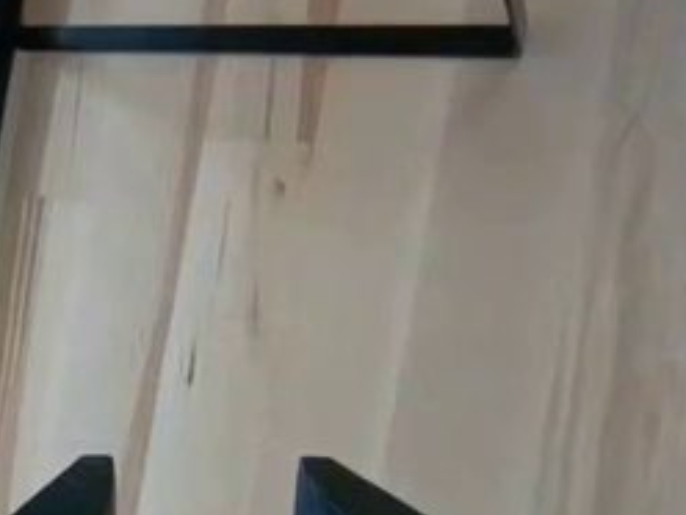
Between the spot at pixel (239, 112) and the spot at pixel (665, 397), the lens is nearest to the spot at pixel (665, 397).
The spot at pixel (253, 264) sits 333 mm from the camera.
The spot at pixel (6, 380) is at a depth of 354 mm.
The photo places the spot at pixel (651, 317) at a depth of 297 mm.
